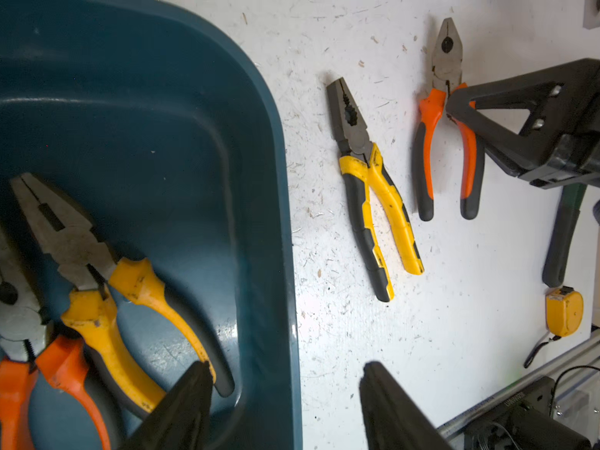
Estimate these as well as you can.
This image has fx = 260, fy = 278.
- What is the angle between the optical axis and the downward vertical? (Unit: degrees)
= 26
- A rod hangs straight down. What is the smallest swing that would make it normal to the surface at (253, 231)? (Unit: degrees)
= 84
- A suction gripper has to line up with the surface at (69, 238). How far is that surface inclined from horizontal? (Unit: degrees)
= 0
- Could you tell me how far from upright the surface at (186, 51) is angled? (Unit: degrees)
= 5
